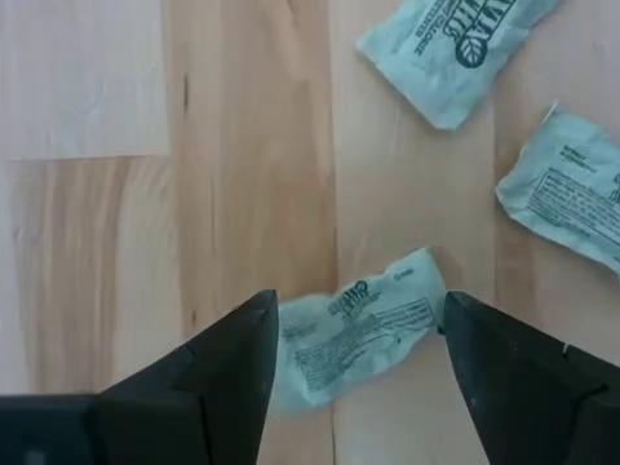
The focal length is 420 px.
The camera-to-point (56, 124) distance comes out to 11 cm.
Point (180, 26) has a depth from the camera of 11 cm.
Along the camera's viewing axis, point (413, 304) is 11 cm out.
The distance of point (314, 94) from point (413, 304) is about 6 cm.
